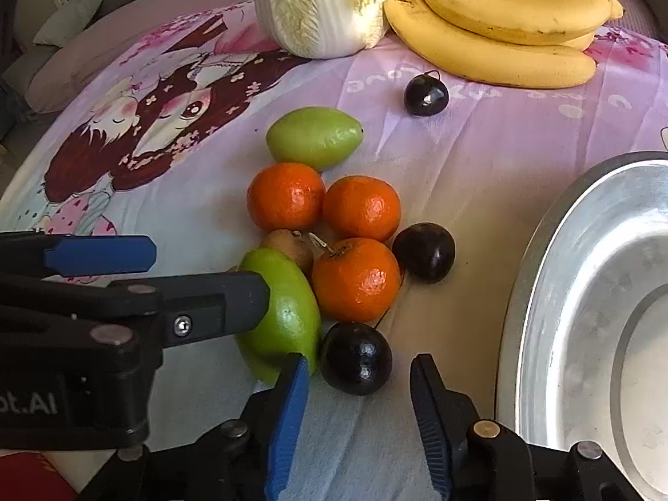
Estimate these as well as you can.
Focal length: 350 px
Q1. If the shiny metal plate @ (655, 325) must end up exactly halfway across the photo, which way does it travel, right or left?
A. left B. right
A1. A

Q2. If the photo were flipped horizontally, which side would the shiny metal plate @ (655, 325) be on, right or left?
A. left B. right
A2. A

